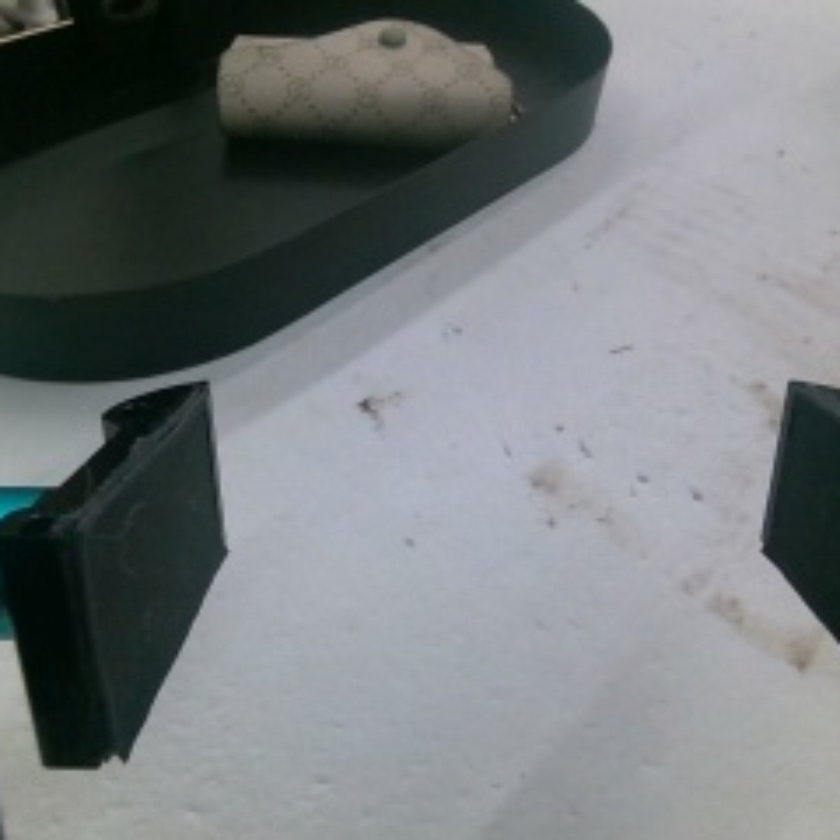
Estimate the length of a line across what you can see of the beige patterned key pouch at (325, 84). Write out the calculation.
Actual size: about 10.5 cm
Edge pixels: (218, 84), (509, 84)
Apparent size = 509 - 218 = 291 px
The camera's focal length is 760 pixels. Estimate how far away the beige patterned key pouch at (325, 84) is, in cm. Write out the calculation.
Depth = focal length * actual size / apparent size = 760 * 10.5 / 291 = 27.4 cm
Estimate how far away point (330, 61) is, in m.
0.276
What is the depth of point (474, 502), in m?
0.188
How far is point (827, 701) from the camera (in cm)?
16.0
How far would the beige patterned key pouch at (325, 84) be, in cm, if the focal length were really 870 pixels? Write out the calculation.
Depth = focal length * actual size / apparent size = 870 * 10.5 / 291 = 31.4 cm
